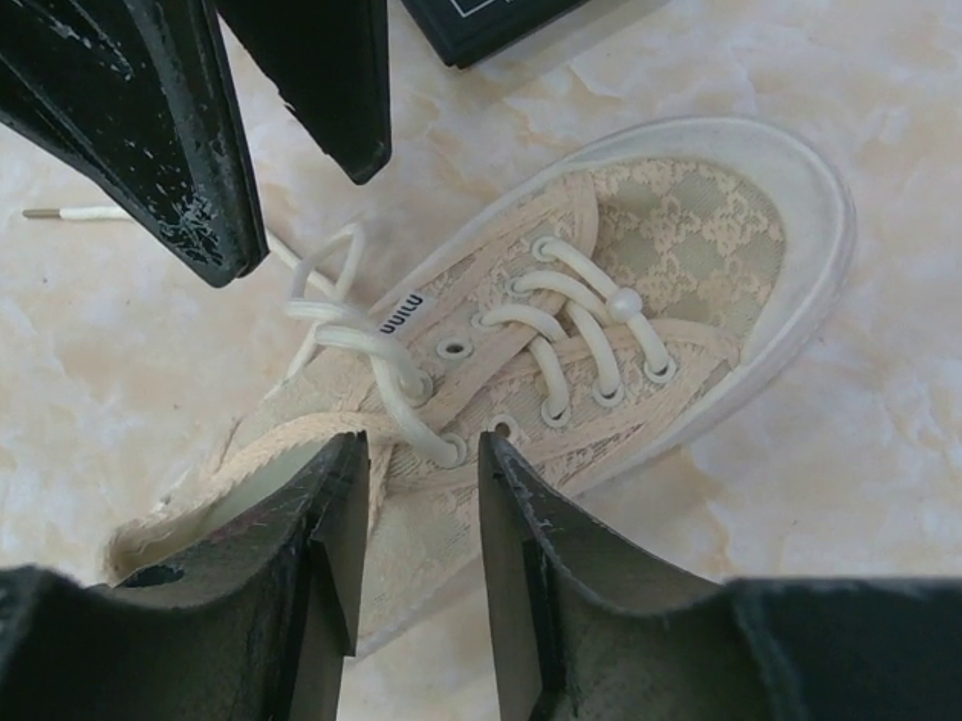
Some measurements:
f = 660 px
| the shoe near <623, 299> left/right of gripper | right |
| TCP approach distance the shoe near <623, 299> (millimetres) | 46 |
